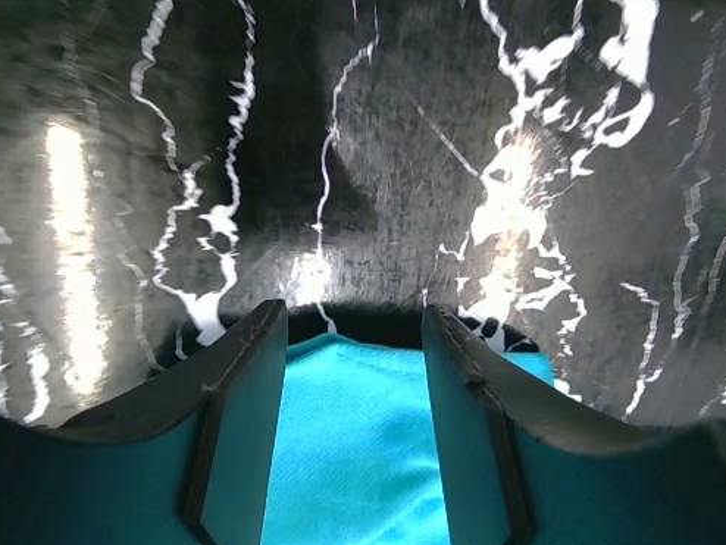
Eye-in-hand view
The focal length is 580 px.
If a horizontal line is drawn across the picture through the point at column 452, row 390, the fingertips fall above it.
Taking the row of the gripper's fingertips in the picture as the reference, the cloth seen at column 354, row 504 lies below it.
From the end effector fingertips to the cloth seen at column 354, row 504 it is 94 mm.
